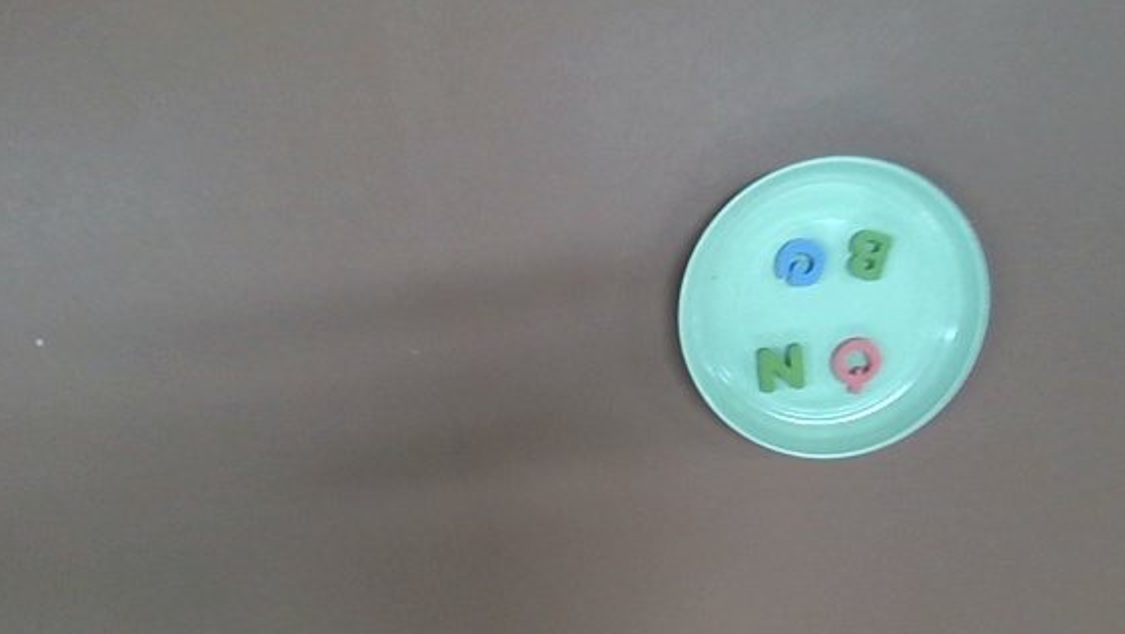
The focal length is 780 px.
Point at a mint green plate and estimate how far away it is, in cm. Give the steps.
Pixel: (836, 289)
Edges: (722, 419), (944, 196)
Span in the image = √((944 − 722)² + (419 − 196)²) = 315 px
True span ≈ 19.9 cm
Depth = focal length × true span / span in the image = 780 × 19.9 / 315 = 49.3 cm
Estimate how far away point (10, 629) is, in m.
0.62
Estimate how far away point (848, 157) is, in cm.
47.8
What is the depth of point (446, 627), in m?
0.60
